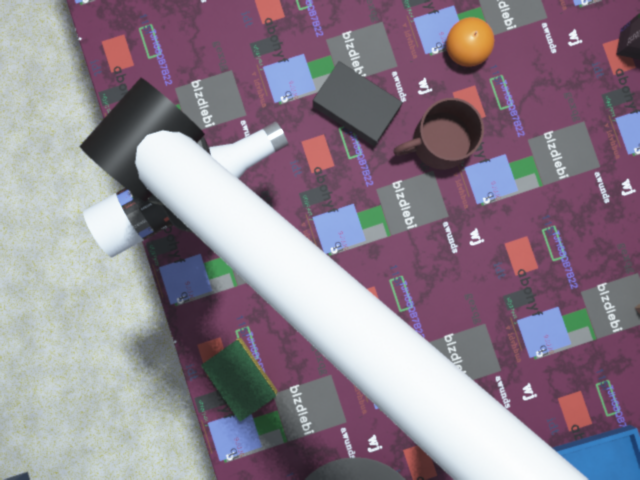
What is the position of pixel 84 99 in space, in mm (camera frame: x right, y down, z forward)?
(-580, -346, 1721)

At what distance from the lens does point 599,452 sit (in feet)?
3.224

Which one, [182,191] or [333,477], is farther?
[333,477]

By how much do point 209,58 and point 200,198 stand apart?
2.106ft

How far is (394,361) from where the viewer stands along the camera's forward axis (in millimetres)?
362

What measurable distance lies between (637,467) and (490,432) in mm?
772

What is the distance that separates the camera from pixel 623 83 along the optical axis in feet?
3.335

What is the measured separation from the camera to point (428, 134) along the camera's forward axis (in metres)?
1.008

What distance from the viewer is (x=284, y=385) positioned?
991mm

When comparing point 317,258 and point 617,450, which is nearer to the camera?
point 317,258

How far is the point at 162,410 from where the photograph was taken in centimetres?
167.7

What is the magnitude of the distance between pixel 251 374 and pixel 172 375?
2.579ft

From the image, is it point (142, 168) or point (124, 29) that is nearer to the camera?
point (142, 168)

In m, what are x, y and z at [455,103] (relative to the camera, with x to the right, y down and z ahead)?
(0.185, -0.187, 0.955)

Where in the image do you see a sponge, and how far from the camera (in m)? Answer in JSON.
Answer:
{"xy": [240, 379], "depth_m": 0.954}

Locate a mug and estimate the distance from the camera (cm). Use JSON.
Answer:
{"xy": [446, 134], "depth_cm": 100.8}

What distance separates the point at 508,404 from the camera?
0.989 meters

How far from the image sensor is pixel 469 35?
958mm

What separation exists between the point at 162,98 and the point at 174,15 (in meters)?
0.622
